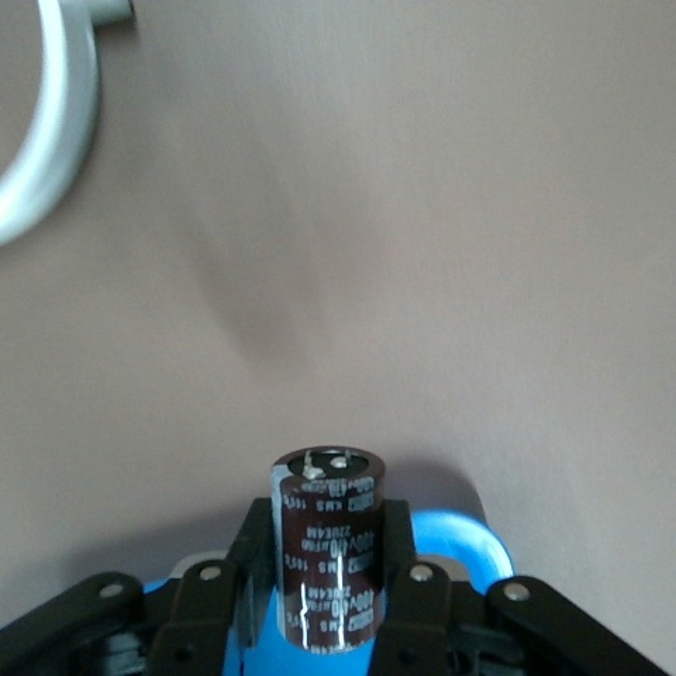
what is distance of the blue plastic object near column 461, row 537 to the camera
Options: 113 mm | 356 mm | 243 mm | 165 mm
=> 243 mm
